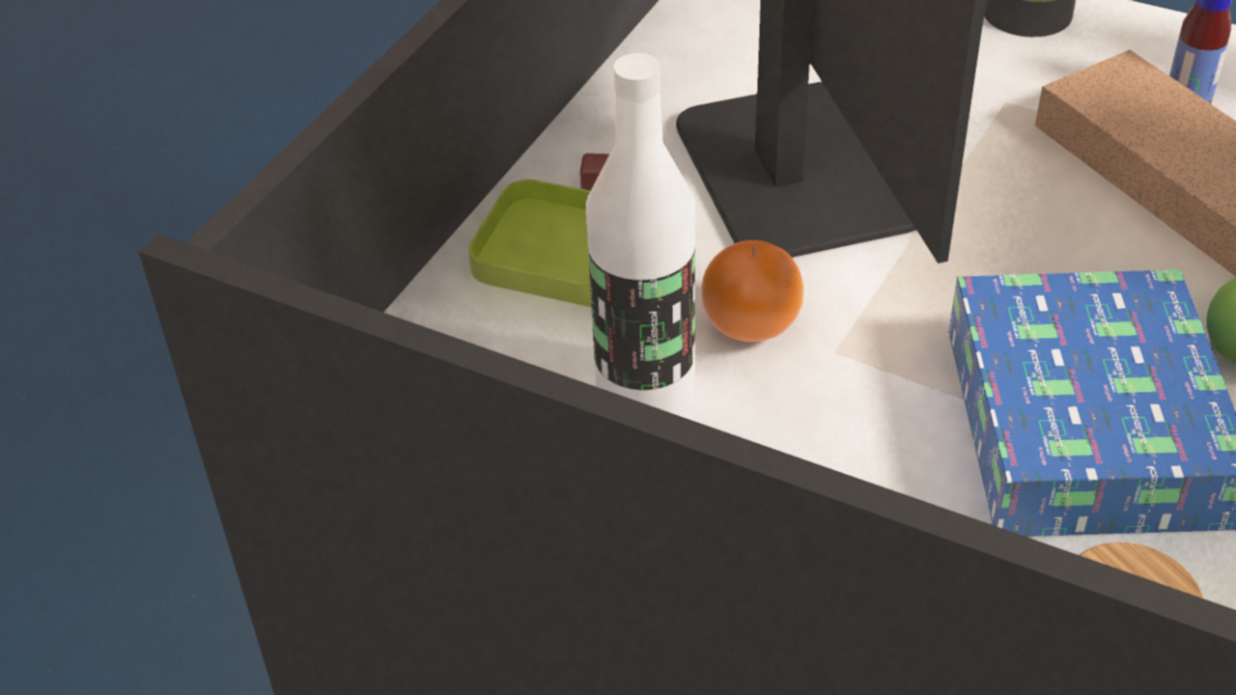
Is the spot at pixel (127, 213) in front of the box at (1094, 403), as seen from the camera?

no

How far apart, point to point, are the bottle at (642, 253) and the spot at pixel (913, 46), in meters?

around 0.23 m

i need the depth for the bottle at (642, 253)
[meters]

around 1.13 m

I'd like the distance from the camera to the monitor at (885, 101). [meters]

around 1.21 m

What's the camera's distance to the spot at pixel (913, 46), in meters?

around 1.14 m

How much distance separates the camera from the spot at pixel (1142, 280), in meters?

around 1.26 m

